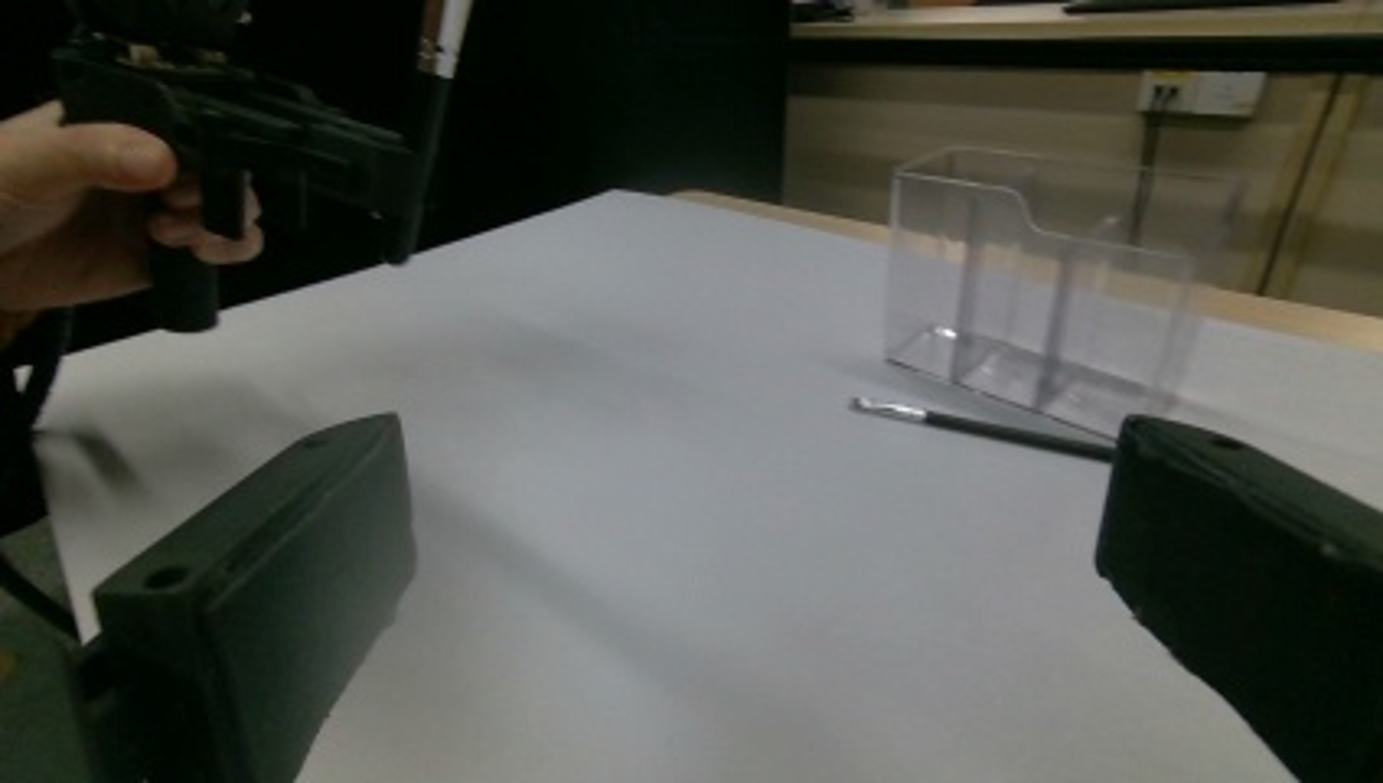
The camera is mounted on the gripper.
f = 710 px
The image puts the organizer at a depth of 30 cm.
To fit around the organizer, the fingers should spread 13 cm.
